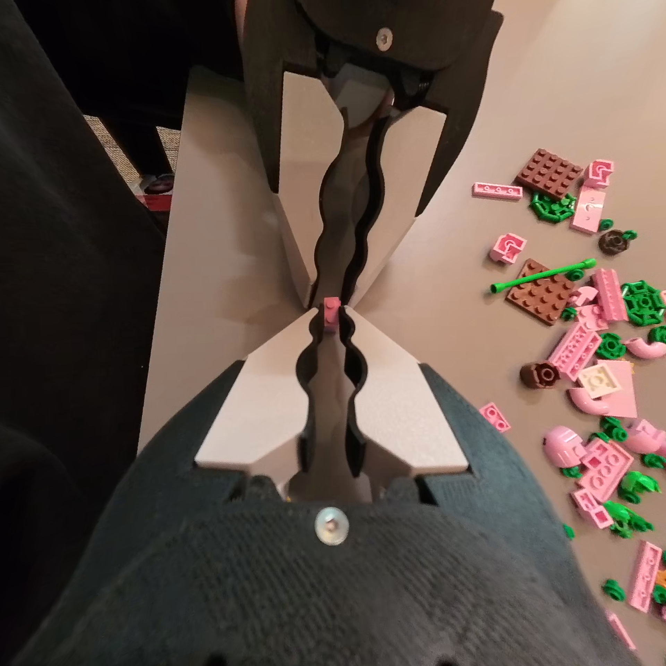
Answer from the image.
Comparing the point at 142,144 with the point at 3,609, the object at greater depth is the point at 142,144.
In the comparison between the point at 419,30 and the point at 169,191, the closer to the camera is the point at 419,30.
The distance between the lens and the point at 599,351 is 166 mm.
